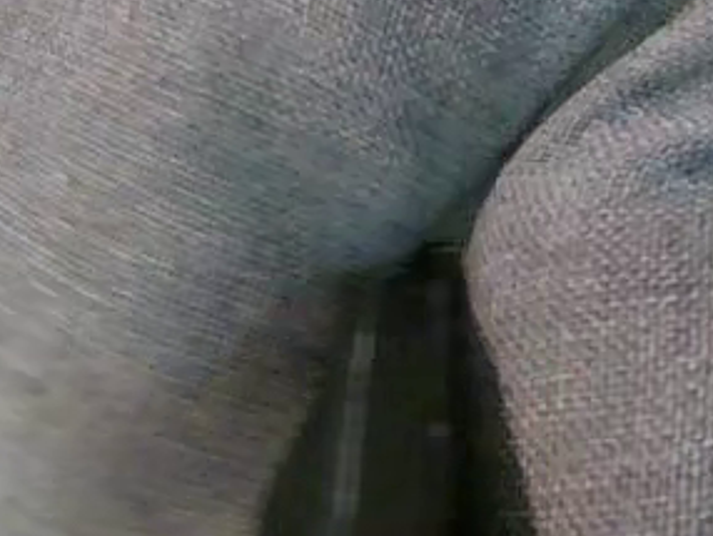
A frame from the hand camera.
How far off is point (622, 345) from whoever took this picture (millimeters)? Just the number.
74
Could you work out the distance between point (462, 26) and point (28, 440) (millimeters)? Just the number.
53
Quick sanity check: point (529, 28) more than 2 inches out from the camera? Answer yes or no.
Yes
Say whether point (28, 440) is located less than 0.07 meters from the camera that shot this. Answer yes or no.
No
